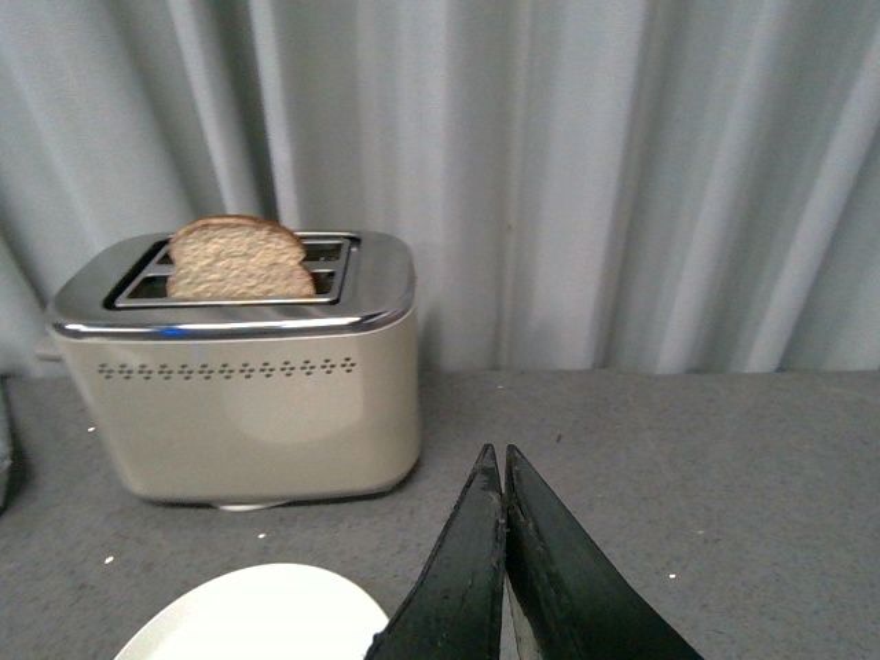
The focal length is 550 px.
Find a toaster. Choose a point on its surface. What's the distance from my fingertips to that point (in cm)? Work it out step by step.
Where the fingertips would meet: at (484, 459), depth ≈ 10.0 cm
Toaster: at (237, 404), depth ≈ 38.2 cm
Forward = object depth − fingertip depth = 38.2 − 10.0 = 28.2 cm
Right of the fingertips ≈ -15.1 cm
Down from the fingertips ≈ 2.5 cm
Total distance = √(forward² + right² + down²) = √(28.2² + (-15.1)² + 2.5²) = 32.1 cm
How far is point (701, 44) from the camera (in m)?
0.466
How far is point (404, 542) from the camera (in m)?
0.423
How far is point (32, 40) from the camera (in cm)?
41.7
